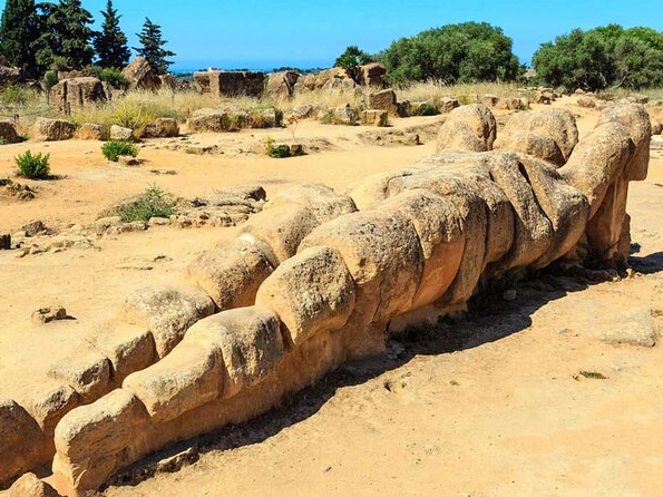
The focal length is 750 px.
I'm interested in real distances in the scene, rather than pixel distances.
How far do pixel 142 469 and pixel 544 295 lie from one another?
16.0 feet

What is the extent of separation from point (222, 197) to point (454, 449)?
8.15m

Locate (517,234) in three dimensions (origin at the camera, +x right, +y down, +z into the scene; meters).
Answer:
(1.82, -0.14, 7.41)

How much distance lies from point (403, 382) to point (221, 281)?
5.45 feet

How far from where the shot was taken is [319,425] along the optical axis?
539 cm

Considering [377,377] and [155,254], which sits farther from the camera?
[155,254]

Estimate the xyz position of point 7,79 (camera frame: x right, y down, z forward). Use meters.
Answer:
(-11.76, -6.12, 27.28)

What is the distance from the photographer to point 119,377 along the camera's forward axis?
204 inches

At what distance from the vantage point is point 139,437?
15.5 feet

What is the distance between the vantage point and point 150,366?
509cm

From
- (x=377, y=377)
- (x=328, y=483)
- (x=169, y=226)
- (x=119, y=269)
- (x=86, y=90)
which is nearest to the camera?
(x=328, y=483)

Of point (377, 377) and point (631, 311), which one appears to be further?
point (631, 311)

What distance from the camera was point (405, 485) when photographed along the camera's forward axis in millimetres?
4707

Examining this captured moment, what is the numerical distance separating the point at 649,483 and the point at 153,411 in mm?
3094

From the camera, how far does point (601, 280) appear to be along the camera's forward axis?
849cm

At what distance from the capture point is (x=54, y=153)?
16077 millimetres

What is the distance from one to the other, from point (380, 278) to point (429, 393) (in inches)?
38.7

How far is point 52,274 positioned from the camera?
8.79 metres

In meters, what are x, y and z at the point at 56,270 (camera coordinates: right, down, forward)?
(-3.28, 0.26, 8.97)

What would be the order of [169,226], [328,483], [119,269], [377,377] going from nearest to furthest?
[328,483] → [377,377] → [119,269] → [169,226]

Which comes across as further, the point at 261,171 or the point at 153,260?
the point at 261,171

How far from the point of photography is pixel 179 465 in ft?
15.7

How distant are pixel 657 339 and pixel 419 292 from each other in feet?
7.76
